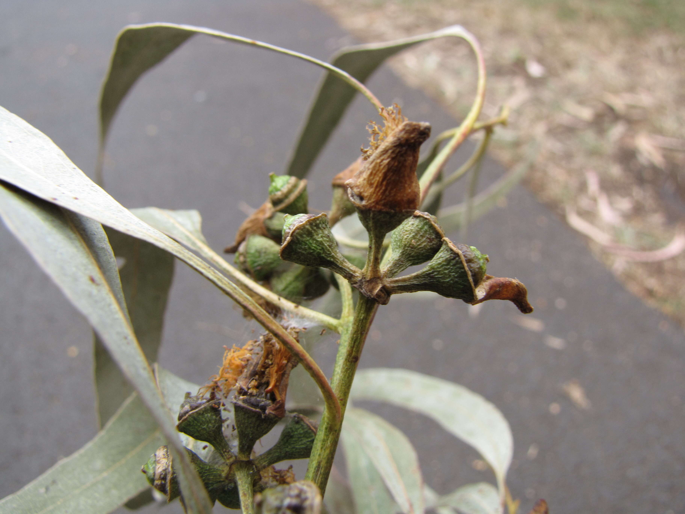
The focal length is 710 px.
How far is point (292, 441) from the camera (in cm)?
10.5
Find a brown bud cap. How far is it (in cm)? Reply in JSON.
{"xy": [391, 172], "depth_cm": 9.1}
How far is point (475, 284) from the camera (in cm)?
9.5
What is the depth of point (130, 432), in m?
0.147
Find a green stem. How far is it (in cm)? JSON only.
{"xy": [340, 391], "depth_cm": 10.4}
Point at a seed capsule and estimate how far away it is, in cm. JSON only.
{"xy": [446, 273], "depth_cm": 9.3}
